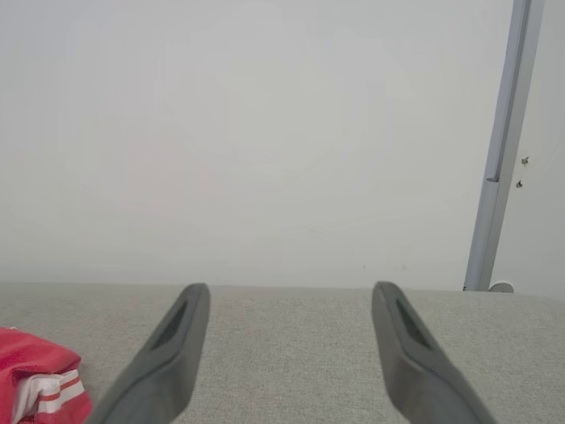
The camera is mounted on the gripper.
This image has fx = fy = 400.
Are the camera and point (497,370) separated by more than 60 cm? nope
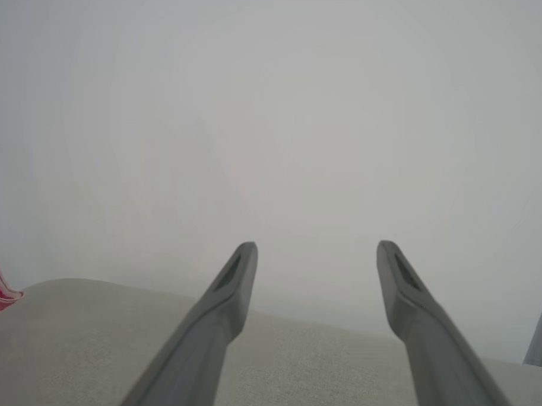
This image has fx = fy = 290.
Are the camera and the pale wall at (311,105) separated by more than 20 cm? yep
